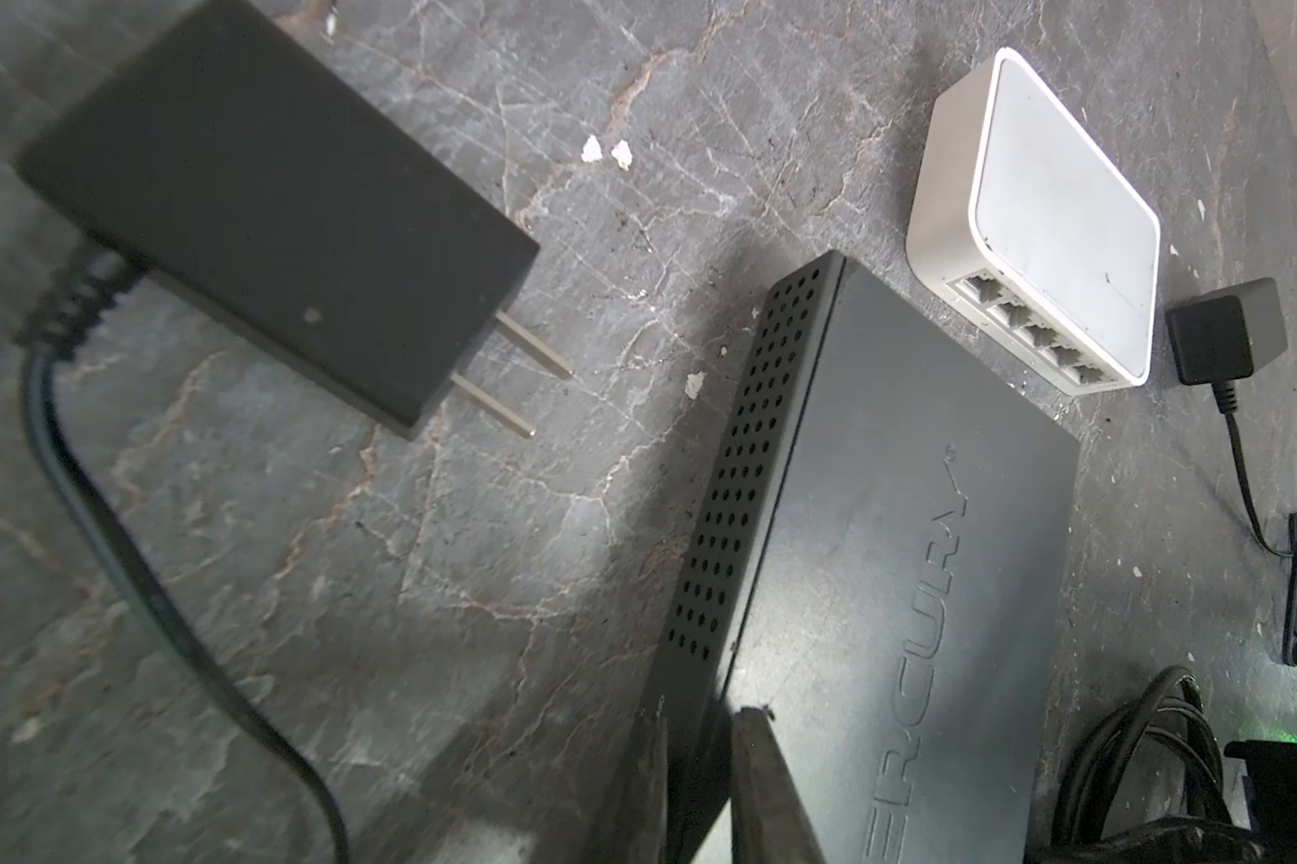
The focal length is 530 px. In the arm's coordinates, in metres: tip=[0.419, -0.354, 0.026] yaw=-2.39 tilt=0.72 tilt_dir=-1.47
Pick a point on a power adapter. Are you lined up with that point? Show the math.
Power adapter: pixel (222, 162)
Going straight down, the gripper lands at: (696, 754)
Offset right in the picture ~ -0.069 m
Offset up in the picture ~ 0.082 m
Picture right, in the arm's axes = (cos(yaw), sin(yaw)) = (cos(-2.39), sin(-2.39)) = (-0.731, -0.683)
Picture up, in the arm's axes = (-sin(yaw), cos(yaw)) = (0.683, -0.731)
Move = offset right * picture right + offset up * picture up = -0.069 * (-0.731, -0.683) + 0.082 * (0.683, -0.731) = (0.106, -0.013) m
Goal = tip + move = (0.419, -0.354) + (0.106, -0.013) = (0.525, -0.367) m
Distance to move = sqrt(0.106**2 + (-0.013)**2) = 0.107 m
Lined up (within 0.02 m)? 0.107 >= 0.02, so no
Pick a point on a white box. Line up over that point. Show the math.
White box: pixel (1031, 228)
Going straight down, the gripper lands at: (696, 754)
Offset right in the picture ~ 0.116 m
Offset up in the picture ~ 0.118 m
Picture right, in the arm's axes = (cos(yaw), sin(yaw)) = (cos(-2.39), sin(-2.39)) = (-0.731, -0.683)
Picture up, in the arm's axes = (-sin(yaw), cos(yaw)) = (0.683, -0.731)
Move = offset right * picture right + offset up * picture up = 0.116 * (-0.731, -0.683) + 0.118 * (0.683, -0.731) = (-0.004, -0.165) m
Goal = tip + move = (0.419, -0.354) + (-0.004, -0.165) = (0.415, -0.519) m
Distance to move = sqrt((-0.004)**2 + (-0.165)**2) = 0.165 m
Lined up already (within 0.02 m)? 0.165 >= 0.02, so no
